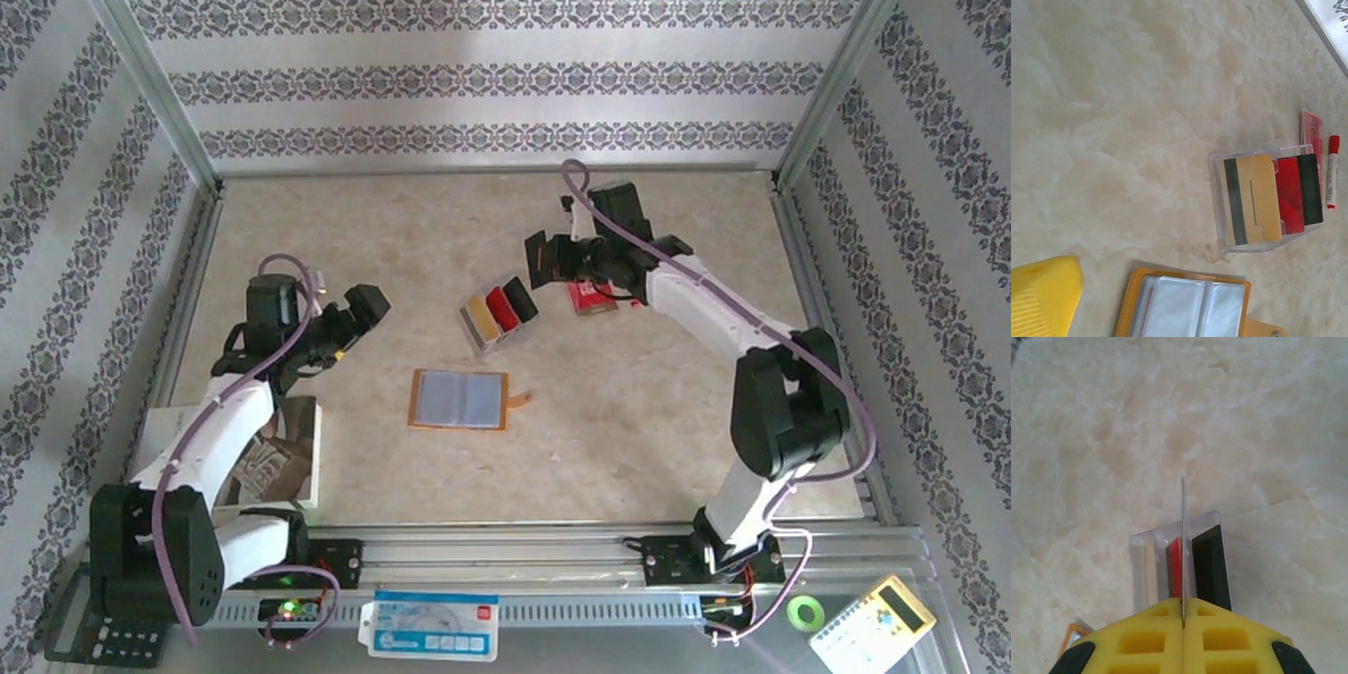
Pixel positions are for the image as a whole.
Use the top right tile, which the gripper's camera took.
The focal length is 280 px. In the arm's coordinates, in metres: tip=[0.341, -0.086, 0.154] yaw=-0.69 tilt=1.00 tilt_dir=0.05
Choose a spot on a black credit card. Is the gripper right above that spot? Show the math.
Black credit card: at (1311, 190)
Where the gripper would land: (1063, 240)
Error right in the picture ≈ 0.242 m
Error up in the picture ≈ 0.046 m
Picture right, in the arm's axes = (cos(yaw), sin(yaw)) = (cos(-0.69), sin(-0.69)) = (0.771, -0.637)
Picture up, in the arm's axes = (-sin(yaw), cos(yaw)) = (0.637, 0.771)
Move = error right × picture right + error up × picture up = 0.242 × (0.771, -0.637) + 0.046 × (0.637, 0.771) = (0.216, -0.119) m
Goal = tip + move = (0.341, -0.086) + (0.216, -0.119) = (0.557, -0.205) m
Length of the move = √(0.216² + (-0.119)²) = 0.247 m
Lined up (within 0.02 m)? 0.247 ≥ 0.02, so no
